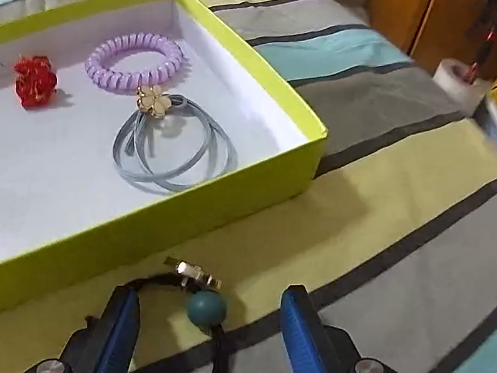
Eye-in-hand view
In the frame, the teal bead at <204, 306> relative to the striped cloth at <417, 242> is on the left.
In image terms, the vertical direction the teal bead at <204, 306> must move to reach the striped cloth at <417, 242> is up.
